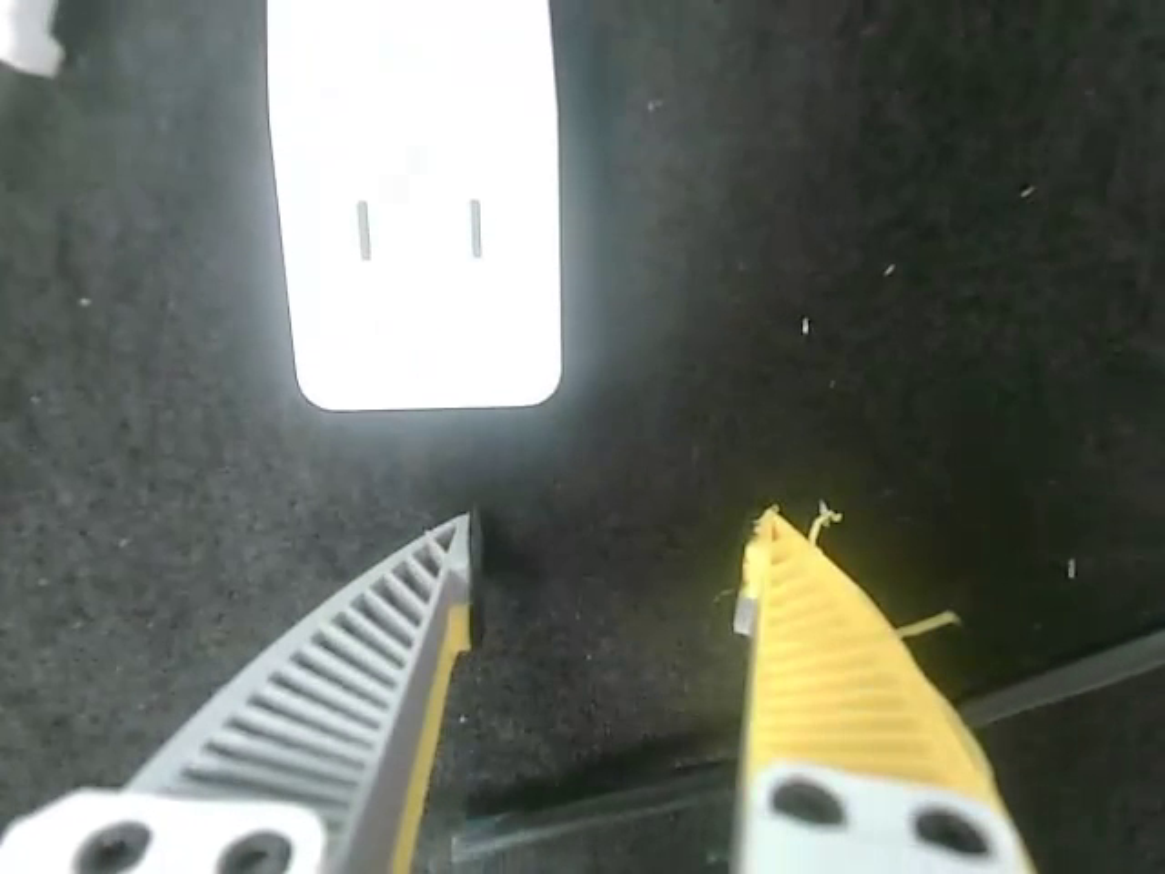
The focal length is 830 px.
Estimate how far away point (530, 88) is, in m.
0.096
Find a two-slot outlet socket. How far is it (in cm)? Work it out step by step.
Position in the image: (423, 201)
Edges: (279, 206), (557, 201)
Size in pixels = √((557 − 279)² + (206 − 201)²) = 278 px
Physical size ≈ 3.3 cm
Depth = focal length × physical size ÷ size in pixels = 830 × 3.3 ÷ 278 = 9.9 cm
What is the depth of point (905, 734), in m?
0.083
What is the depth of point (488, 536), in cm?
12.6
